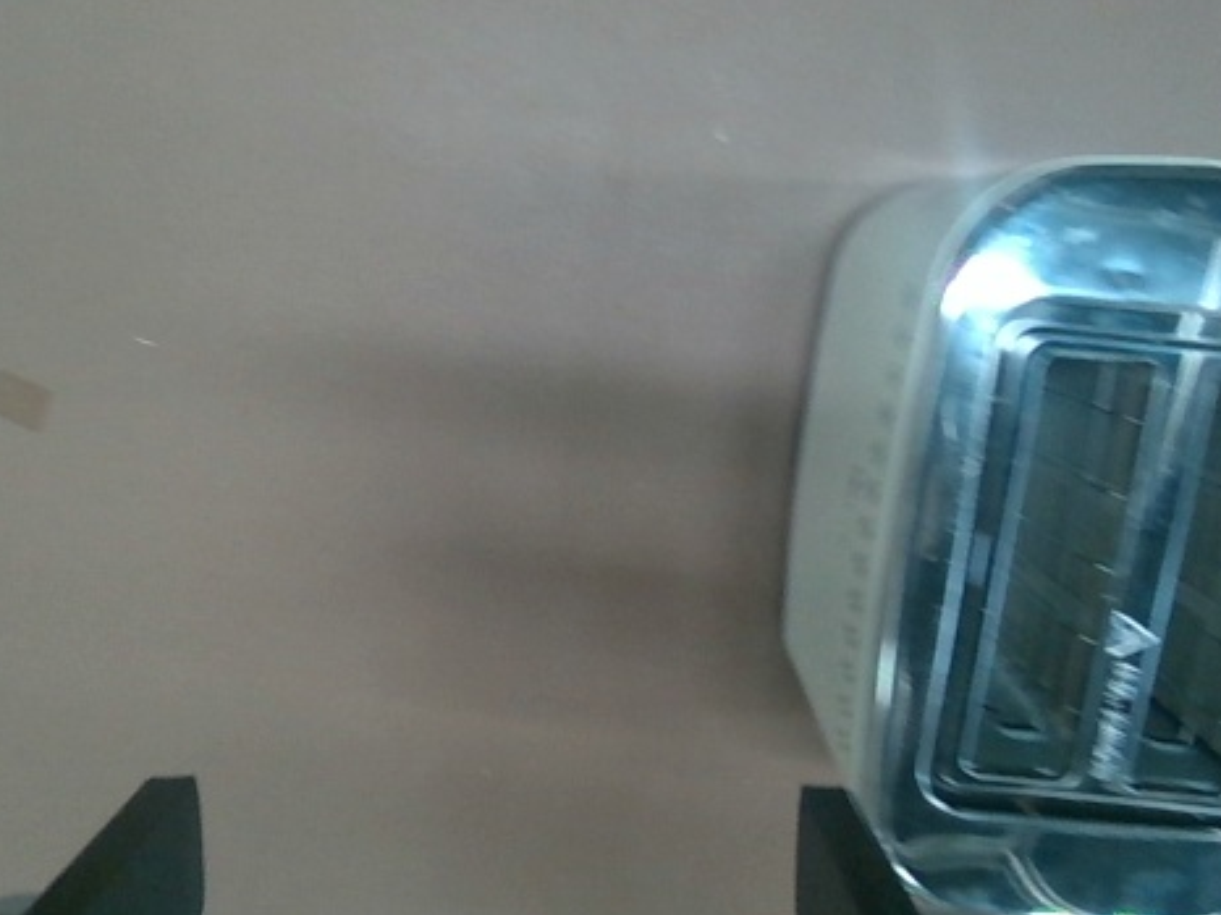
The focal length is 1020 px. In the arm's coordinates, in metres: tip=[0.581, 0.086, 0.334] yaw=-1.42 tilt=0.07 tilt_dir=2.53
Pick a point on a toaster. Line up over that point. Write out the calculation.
Toaster: at (1096, 551)
Where the gripper would land: (580, 445)
Error right in the image ~ 0.173 m
Error up in the image ~ -0.007 m
Image right, in the arm's axes = (cos(yaw), sin(yaw)) = (cos(-1.42), sin(-1.42)) = (0.150, -0.989)
Image up, in the arm's axes = (-sin(yaw), cos(yaw)) = (0.989, 0.150)
Move = error right * image right + error up * image up = 0.173 * (0.150, -0.989) + (-0.007) * (0.989, 0.150) = (0.019, -0.172) m
New position = tip + move = (0.581, 0.086) + (0.019, -0.172) = (0.600, -0.086) m
Distance to move = sqrt(0.019**2 + (-0.172)**2) = 0.173 m
Lined up already (within 0.02 m)? 0.173 >= 0.02, so no
